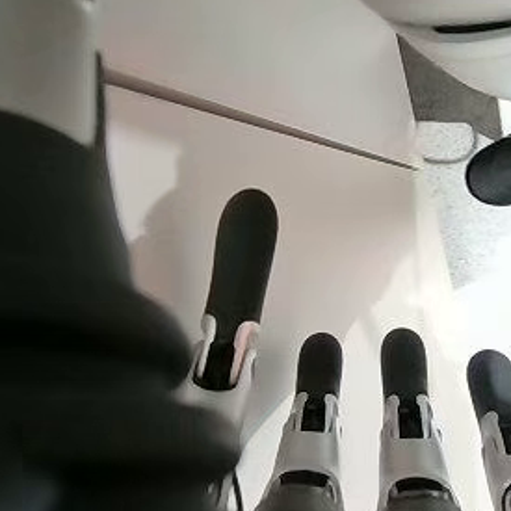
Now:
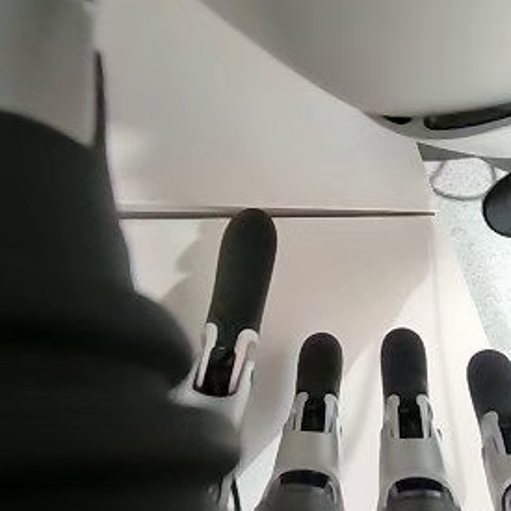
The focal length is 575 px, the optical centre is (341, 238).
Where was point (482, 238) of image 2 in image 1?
[461, 202]
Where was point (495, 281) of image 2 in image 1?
[469, 245]
